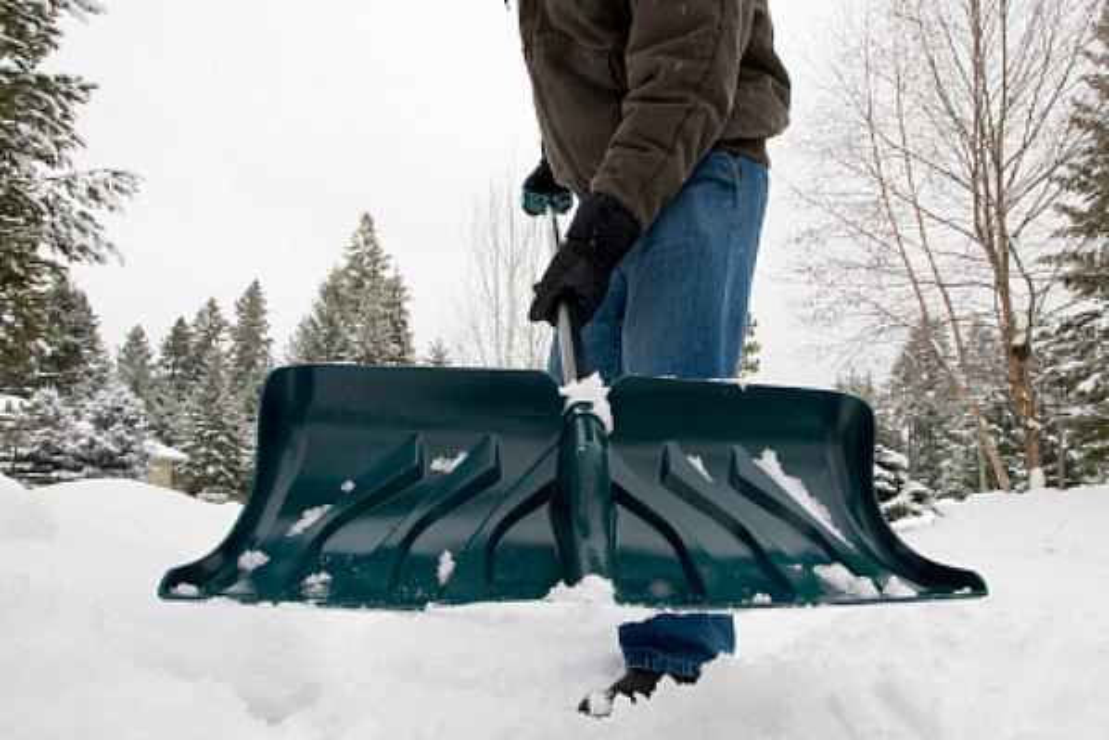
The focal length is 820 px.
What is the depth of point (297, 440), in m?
1.14
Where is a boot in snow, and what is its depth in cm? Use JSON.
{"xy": [627, 688], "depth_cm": 129.2}
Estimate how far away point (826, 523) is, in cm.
118.2
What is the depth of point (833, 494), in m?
1.24
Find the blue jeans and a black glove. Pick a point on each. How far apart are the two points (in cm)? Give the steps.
Blue jeans: pixel (681, 342), depth ≈ 136.7 cm
Black glove: pixel (585, 260), depth ≈ 126.9 cm
Difference across the image ≈ 20.6 cm
Depth difference = 136.7 − 126.9 = 9.8 cm
Total distance = √(difference across the image² + depth difference²) = √(20.6² + 9.8²) = 22.8 cm
